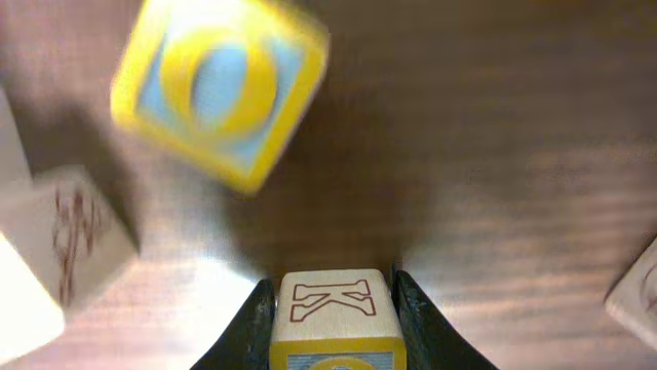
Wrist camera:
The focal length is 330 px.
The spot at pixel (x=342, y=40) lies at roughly 8.1 centimeters from the camera.
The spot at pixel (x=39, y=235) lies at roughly 7.0 centimeters from the camera.
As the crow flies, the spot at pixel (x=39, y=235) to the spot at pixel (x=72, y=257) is 0.8 centimeters.
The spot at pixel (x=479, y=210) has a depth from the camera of 9.3 centimeters.
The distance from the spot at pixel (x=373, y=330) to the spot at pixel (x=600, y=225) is 7.3 centimeters.
